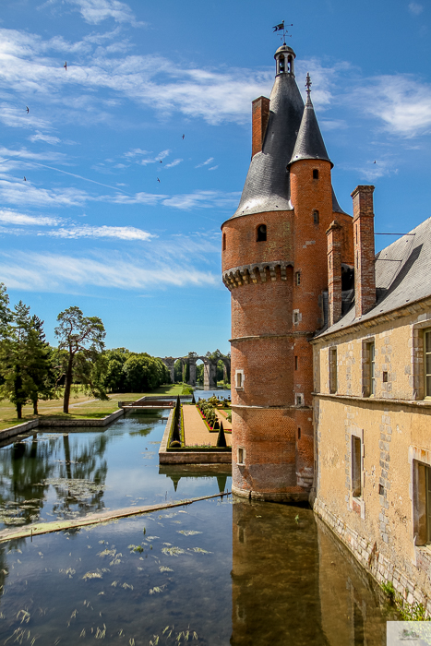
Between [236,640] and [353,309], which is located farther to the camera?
[353,309]

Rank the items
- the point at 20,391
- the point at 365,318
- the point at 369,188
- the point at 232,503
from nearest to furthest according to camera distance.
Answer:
1. the point at 365,318
2. the point at 369,188
3. the point at 232,503
4. the point at 20,391

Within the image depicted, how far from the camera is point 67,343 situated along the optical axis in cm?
5075

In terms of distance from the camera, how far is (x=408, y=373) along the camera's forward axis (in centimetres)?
1069

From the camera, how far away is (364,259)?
611 inches

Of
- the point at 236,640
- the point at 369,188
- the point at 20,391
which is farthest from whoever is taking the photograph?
the point at 20,391

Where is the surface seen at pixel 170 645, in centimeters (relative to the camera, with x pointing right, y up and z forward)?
(-93, -666, 995)

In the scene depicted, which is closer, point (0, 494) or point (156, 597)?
point (156, 597)

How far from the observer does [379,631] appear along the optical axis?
10.1 m

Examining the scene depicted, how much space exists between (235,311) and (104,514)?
33.6ft

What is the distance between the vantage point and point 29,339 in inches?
1850

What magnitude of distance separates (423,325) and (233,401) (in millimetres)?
12975

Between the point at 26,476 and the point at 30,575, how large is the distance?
13519mm

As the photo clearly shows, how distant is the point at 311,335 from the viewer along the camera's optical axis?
20312 mm

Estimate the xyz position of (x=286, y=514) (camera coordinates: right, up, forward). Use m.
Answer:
(2.72, -7.34, 18.47)

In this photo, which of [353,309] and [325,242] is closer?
[353,309]

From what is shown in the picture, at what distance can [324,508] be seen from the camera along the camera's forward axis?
57.7 ft

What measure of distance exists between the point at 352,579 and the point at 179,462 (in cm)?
1644

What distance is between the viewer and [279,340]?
20875mm

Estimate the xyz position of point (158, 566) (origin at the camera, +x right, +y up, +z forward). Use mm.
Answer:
(-1646, -6994, 13859)

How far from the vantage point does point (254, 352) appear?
69.5ft

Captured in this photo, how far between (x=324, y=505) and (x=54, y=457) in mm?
20289

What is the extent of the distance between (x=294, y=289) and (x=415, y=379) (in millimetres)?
10914
